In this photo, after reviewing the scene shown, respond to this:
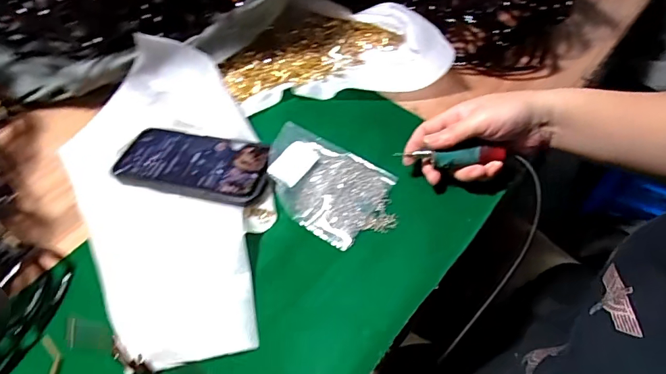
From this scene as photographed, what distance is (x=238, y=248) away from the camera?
15.95 inches

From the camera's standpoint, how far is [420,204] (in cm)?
43.6

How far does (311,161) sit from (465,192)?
6.22 inches

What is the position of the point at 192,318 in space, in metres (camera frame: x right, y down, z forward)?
(-0.120, 0.112, 0.381)

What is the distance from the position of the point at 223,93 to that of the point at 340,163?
15.2 centimetres

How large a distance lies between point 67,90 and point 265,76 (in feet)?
0.76

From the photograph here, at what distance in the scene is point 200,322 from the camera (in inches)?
14.92

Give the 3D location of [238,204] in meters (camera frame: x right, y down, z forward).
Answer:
(-0.090, 0.016, 0.426)

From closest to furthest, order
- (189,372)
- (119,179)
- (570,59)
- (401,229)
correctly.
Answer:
(189,372)
(401,229)
(119,179)
(570,59)

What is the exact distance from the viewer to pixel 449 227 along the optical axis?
418 millimetres

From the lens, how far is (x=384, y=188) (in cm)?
44.5

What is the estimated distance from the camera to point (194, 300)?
0.39 metres

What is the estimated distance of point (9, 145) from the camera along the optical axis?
1.703ft

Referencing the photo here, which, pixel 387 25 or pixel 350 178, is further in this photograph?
pixel 387 25

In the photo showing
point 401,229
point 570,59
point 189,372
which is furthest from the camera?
point 570,59

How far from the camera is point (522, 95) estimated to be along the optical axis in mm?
402

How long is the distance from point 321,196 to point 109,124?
26.0 centimetres

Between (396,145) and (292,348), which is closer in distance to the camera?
(292,348)

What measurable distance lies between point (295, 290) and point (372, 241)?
8.4cm

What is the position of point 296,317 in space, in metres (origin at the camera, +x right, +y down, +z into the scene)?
(-0.032, 0.112, 0.384)

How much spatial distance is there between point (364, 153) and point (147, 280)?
24.3 cm

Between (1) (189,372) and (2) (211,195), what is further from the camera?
(2) (211,195)

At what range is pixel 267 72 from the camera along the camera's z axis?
0.54 meters
